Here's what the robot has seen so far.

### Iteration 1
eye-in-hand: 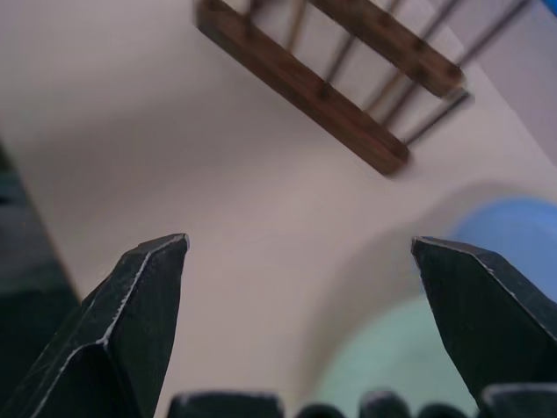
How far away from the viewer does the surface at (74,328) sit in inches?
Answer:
2.3

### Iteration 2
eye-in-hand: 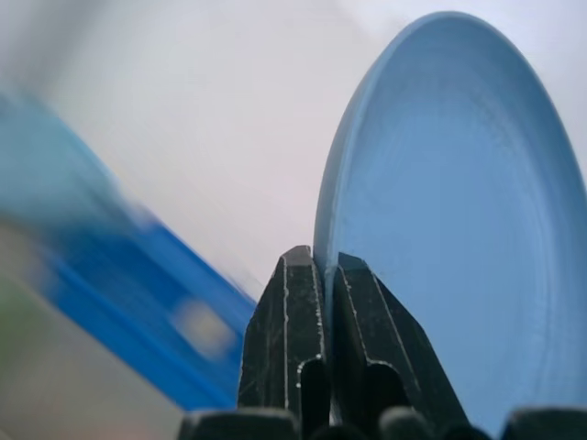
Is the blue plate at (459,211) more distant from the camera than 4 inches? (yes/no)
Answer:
yes
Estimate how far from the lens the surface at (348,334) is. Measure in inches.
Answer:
2.7
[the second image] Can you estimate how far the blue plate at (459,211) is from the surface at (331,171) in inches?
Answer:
3.6
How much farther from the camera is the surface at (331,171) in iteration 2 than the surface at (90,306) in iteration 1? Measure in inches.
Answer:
1.0
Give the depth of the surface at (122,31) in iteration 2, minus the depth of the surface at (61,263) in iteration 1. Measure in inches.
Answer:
22.5
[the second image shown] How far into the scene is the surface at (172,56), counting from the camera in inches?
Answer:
31.1
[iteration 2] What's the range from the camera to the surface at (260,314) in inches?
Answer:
2.8
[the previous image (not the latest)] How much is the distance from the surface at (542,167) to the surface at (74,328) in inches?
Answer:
15.8
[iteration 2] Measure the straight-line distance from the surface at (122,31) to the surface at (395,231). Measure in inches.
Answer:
34.6
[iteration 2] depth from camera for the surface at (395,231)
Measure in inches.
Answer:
5.1
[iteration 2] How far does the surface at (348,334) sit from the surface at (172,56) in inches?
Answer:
33.9
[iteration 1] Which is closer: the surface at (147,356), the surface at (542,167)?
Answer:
surface at (147,356)
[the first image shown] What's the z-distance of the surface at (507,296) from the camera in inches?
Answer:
2.6
